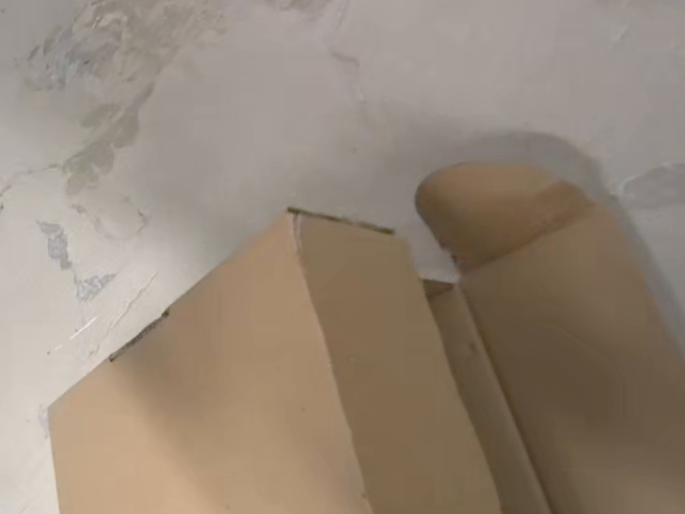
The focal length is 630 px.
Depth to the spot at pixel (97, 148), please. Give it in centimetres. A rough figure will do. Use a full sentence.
The range from the camera to the spot at pixel (97, 148) is 35 cm.

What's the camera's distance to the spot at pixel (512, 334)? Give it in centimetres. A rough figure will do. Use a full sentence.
In camera coordinates, the spot at pixel (512, 334) has a depth of 25 cm.

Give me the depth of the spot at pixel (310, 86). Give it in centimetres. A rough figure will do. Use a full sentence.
The distance between the lens and the spot at pixel (310, 86) is 31 cm.

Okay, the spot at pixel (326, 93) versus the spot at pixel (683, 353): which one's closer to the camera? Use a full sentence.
Weighing the spot at pixel (326, 93) against the spot at pixel (683, 353) for camera distance, the nearer is the spot at pixel (683, 353).

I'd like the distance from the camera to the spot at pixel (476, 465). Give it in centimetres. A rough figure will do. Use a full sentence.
The spot at pixel (476, 465) sits 18 cm from the camera.

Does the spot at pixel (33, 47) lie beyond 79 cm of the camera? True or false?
False

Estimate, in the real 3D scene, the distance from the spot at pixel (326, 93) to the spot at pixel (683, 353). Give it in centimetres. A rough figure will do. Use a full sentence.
The spot at pixel (326, 93) and the spot at pixel (683, 353) sit about 16 cm from each other.

